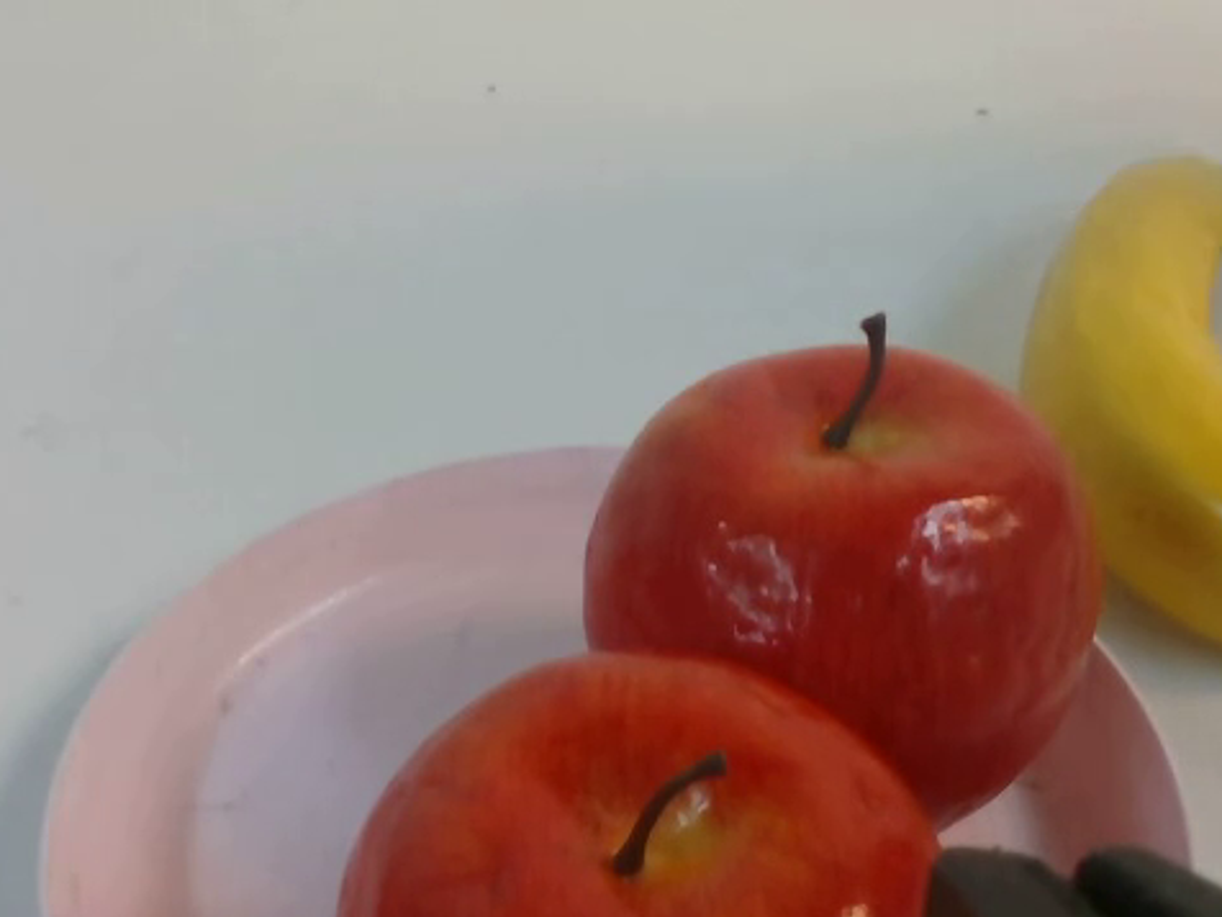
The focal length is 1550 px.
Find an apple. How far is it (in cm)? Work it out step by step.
Position in the image: (833, 520)
Endpoints: (642, 431), (1084, 661)
Apparent span = sqrt((1084 - 642)**2 + (661 - 431)**2) = 498 px
Actual span ~ 7.5 cm
Depth = focal length * actual span / apparent span = 1550 * 7.5 / 498 = 23.3 cm
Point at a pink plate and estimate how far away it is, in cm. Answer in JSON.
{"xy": [234, 746], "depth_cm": 29.4}
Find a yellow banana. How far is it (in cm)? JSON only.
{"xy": [1174, 455], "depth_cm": 29.1}
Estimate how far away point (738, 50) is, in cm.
52.5
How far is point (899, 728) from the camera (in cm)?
22.2
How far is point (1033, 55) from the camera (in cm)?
50.8
